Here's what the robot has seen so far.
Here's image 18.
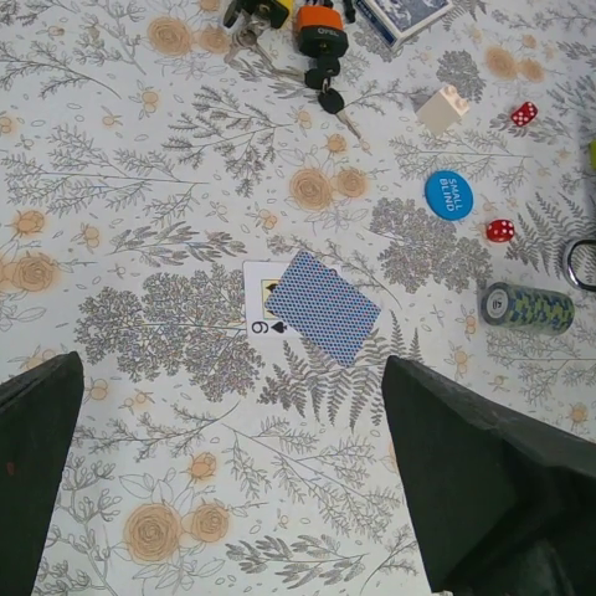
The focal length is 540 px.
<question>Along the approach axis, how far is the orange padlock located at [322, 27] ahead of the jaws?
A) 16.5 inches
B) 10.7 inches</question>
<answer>A</answer>
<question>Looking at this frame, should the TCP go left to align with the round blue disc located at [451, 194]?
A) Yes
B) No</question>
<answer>B</answer>
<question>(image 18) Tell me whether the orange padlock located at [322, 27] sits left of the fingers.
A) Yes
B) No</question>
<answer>B</answer>
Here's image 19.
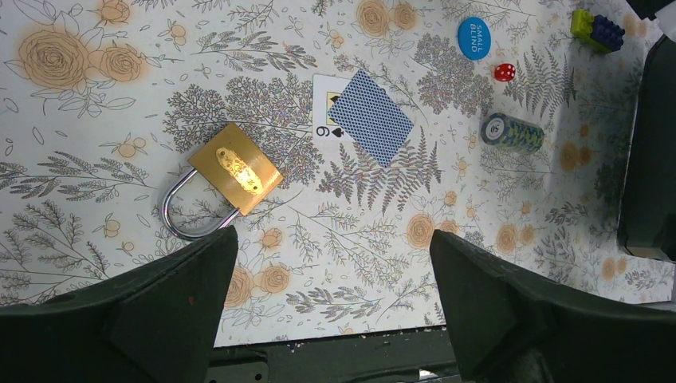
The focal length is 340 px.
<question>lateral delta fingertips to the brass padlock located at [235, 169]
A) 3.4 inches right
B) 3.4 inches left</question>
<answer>B</answer>
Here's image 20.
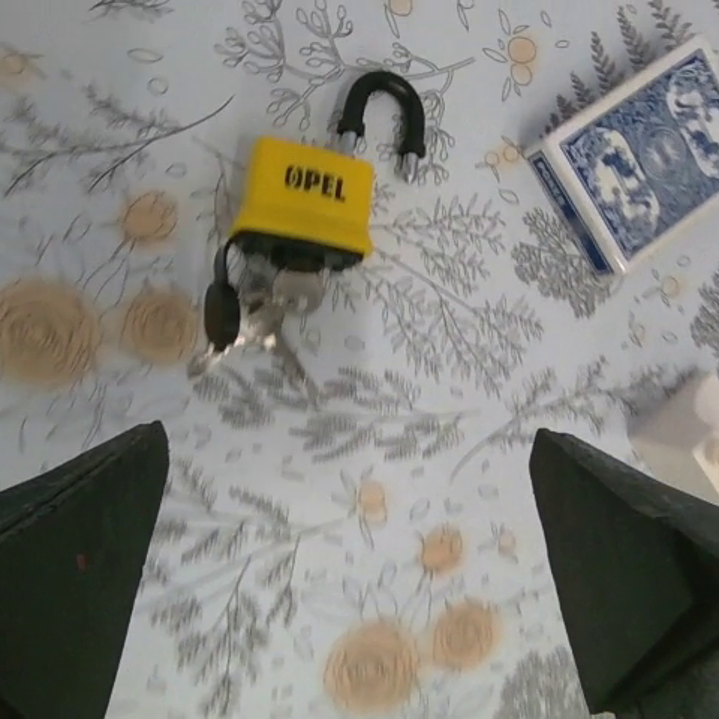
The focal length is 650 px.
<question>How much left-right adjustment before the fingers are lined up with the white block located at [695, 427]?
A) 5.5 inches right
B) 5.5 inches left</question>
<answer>A</answer>
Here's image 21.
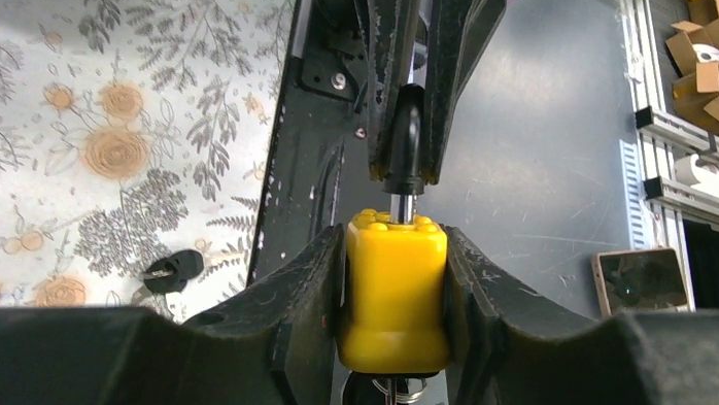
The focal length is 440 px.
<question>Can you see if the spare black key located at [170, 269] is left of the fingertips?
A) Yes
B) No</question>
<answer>A</answer>
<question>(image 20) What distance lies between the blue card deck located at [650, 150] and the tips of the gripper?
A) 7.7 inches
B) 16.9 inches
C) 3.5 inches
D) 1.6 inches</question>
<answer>A</answer>
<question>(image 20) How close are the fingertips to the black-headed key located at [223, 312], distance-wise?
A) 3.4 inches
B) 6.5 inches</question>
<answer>A</answer>
